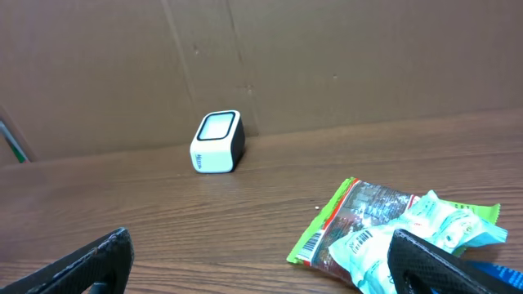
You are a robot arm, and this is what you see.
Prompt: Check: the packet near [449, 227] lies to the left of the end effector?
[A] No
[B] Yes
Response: [A]

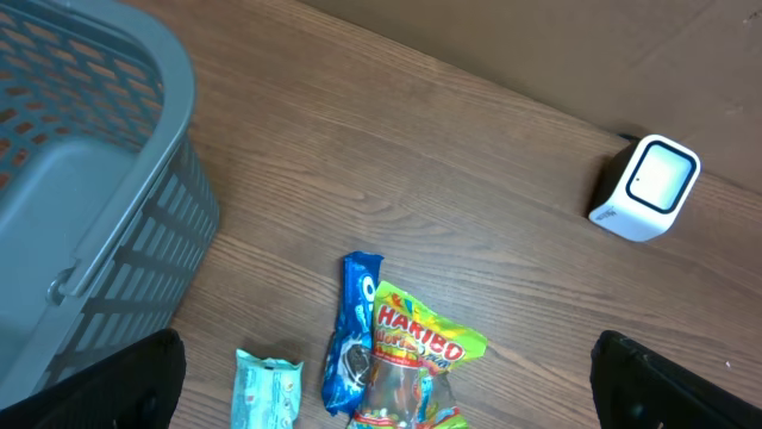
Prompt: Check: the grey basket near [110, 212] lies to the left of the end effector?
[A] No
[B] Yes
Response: [B]

